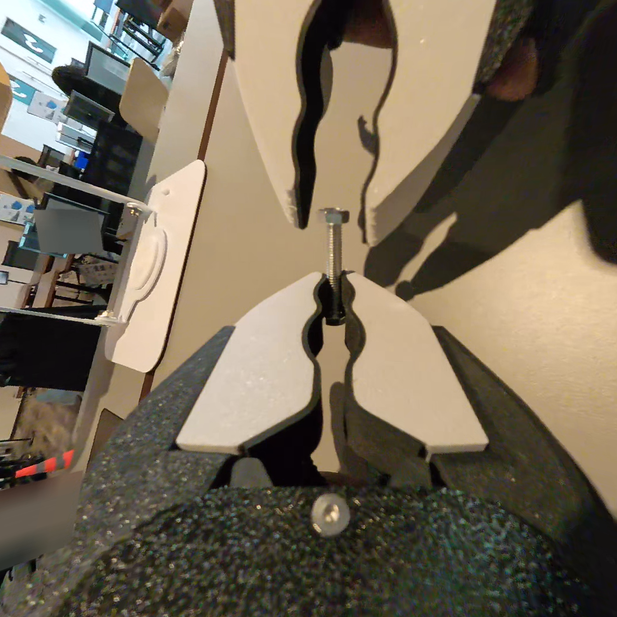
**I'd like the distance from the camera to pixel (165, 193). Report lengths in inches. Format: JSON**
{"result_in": 15.3}

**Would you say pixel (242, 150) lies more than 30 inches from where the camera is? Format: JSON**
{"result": false}

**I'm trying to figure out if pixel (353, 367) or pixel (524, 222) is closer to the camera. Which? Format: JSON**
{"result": "pixel (353, 367)"}

